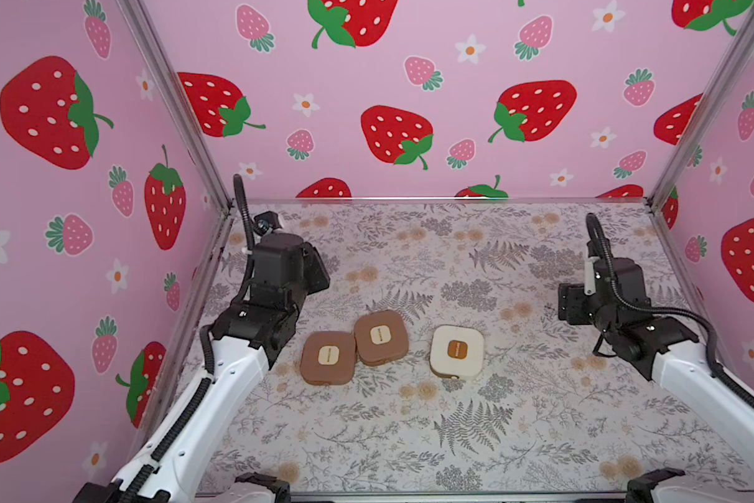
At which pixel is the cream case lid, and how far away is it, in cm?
(458, 351), 92.6 cm
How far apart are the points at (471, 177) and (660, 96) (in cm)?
47.3
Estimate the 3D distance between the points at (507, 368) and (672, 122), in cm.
70.9
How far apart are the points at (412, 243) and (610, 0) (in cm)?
66.2
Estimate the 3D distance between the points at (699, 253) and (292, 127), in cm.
102.5
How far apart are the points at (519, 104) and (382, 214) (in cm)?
43.9
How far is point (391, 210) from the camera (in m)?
1.21
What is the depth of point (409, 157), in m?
1.16
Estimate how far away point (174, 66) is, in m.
0.97
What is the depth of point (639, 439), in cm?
84.0
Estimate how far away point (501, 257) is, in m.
1.12
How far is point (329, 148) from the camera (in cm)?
114.4
